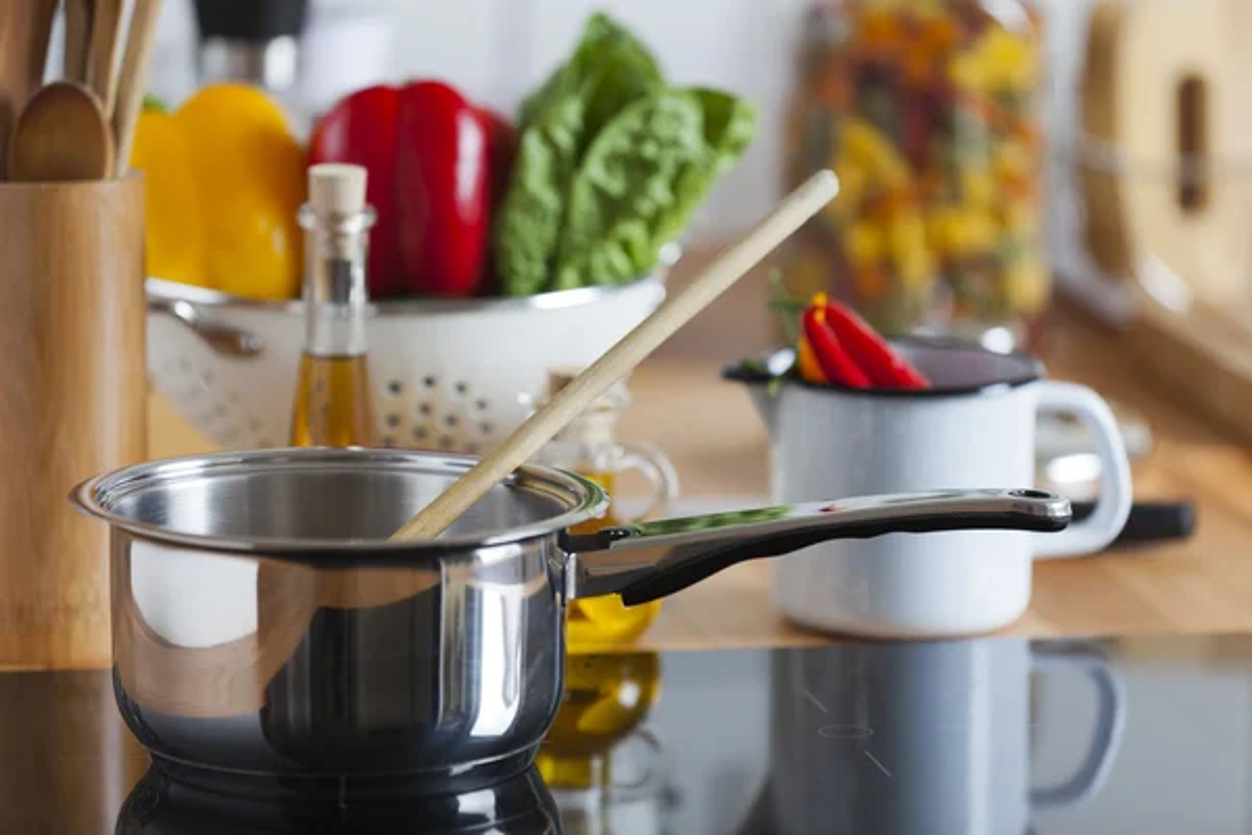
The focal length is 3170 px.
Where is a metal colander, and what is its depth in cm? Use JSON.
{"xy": [407, 360], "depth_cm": 138.5}
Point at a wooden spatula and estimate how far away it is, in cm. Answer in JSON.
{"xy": [622, 355], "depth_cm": 110.0}
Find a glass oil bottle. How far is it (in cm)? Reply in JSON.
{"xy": [334, 314], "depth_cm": 130.5}
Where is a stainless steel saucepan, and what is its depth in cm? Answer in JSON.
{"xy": [399, 625], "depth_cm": 105.7}
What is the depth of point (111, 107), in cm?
126.5
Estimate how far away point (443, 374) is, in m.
1.388
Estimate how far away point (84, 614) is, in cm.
126.4
